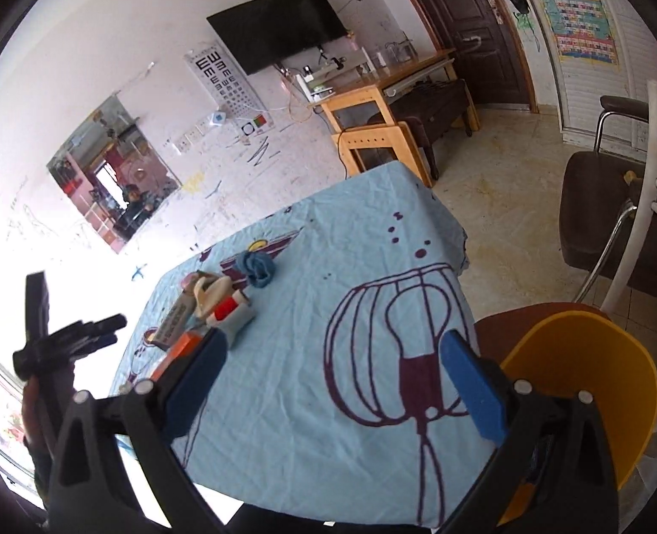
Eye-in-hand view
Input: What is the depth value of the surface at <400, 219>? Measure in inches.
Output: Approximately 10.0 in.
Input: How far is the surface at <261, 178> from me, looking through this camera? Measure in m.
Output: 1.596 m.
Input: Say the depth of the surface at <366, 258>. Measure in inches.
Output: It's 9.6 in away.
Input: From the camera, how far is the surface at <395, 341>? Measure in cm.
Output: It's roughly 17.2 cm from the lens.
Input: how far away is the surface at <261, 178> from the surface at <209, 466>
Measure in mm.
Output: I'd say 1655 mm.
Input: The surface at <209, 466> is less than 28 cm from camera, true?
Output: Yes
